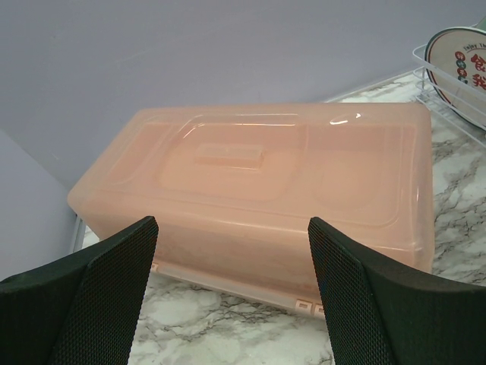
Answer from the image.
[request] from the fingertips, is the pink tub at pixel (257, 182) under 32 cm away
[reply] yep
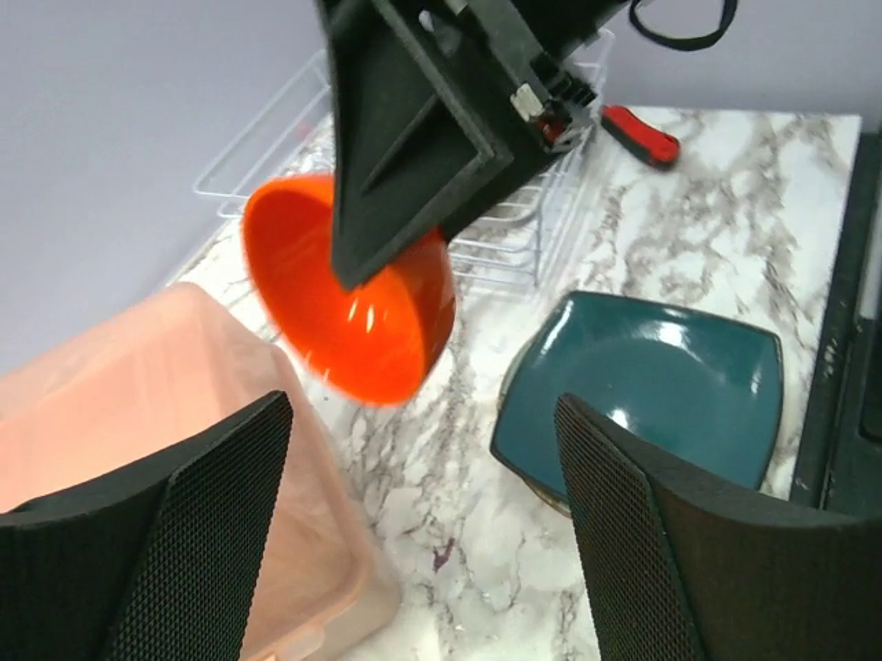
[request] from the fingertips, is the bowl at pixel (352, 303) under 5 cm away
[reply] nope
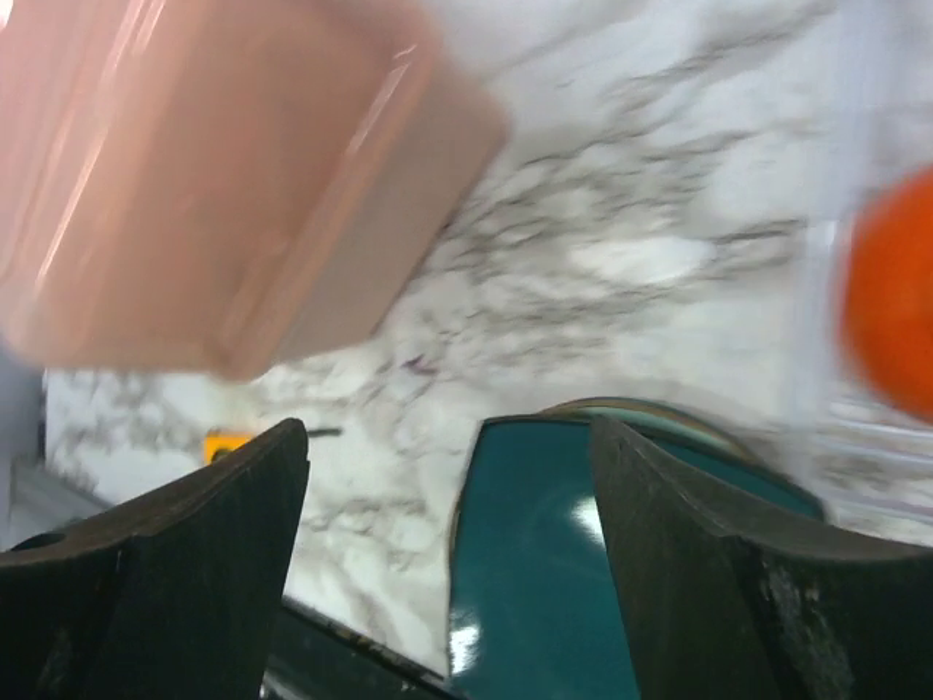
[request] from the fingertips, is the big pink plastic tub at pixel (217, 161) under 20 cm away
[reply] yep
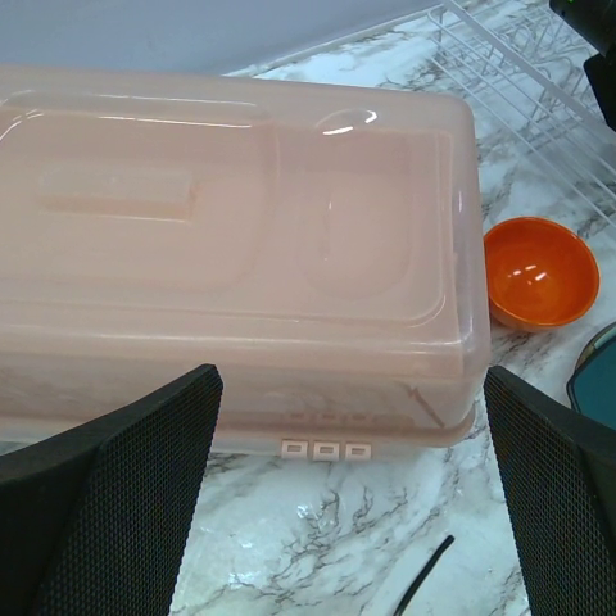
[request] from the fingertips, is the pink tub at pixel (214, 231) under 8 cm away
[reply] nope
